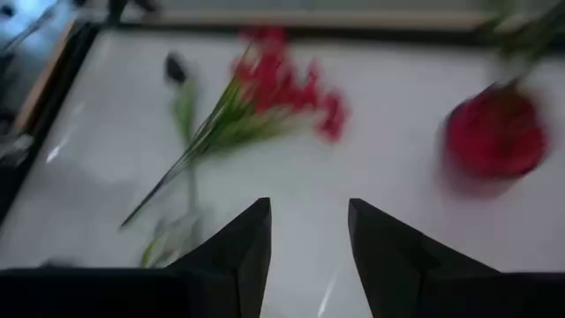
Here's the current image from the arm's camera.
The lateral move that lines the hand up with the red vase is 12.5 cm to the right.
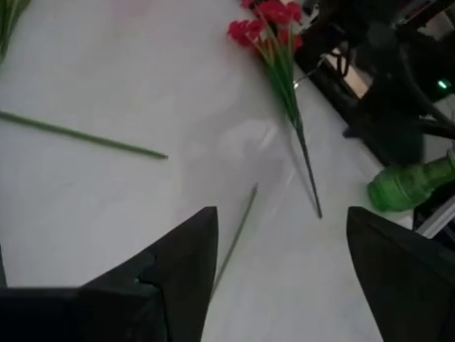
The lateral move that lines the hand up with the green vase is 21.8 cm to the right.
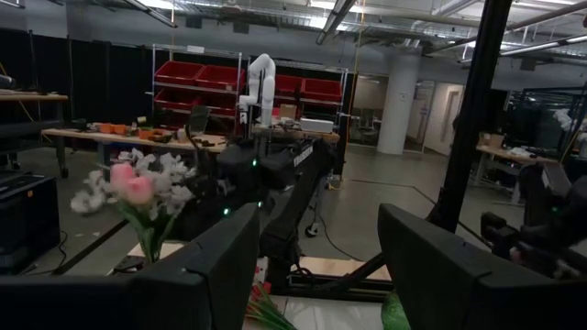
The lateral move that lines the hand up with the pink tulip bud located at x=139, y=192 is 23.8 cm to the left.
